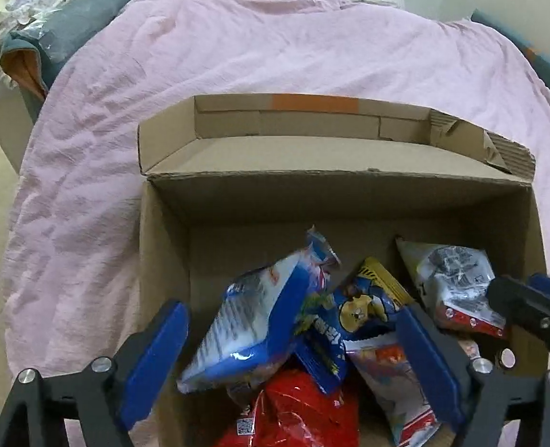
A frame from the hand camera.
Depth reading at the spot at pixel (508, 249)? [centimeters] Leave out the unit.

19.5

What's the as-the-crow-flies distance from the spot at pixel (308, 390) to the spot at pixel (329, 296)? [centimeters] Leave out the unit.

6.9

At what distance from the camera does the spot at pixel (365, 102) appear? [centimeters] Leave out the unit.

30.4

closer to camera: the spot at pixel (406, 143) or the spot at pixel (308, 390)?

spot at pixel (308, 390)

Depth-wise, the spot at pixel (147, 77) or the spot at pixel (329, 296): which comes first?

spot at pixel (329, 296)

